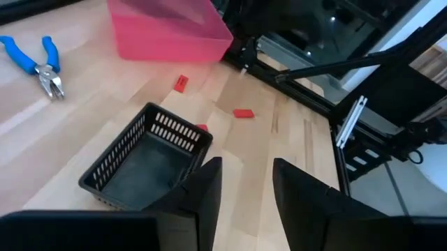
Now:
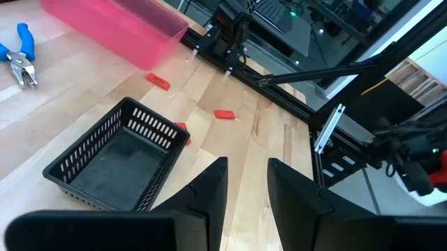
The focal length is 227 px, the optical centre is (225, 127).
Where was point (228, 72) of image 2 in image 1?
[244, 69]
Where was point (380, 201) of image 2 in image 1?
[405, 195]
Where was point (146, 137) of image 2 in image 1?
[169, 140]
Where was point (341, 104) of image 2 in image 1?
[362, 97]
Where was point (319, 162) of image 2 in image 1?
[342, 156]
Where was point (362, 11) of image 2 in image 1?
out of view
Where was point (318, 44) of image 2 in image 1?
[331, 33]
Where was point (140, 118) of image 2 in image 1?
[162, 123]
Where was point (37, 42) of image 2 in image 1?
[61, 54]
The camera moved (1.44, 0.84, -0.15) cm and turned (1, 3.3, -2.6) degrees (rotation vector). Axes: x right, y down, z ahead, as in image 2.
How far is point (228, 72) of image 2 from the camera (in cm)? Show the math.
Same point in image 1: (244, 69)
Lens distortion: small
Without the rotation = (244, 69) rotated by (-1, -3.3, 2.6) degrees = (233, 74)
Disparity in x = 233 - 228 = 5 px, too small to triangulate
Depth by eye ≈ 65.3 cm
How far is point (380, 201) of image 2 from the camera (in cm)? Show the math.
Same point in image 1: (405, 195)
Lens distortion: small
Without the rotation = (405, 195) rotated by (-1, -3.3, 2.6) degrees = (382, 204)
Disparity in y = 204 - 201 = 3 px, too small to triangulate
Depth by eye ≈ 248.3 cm
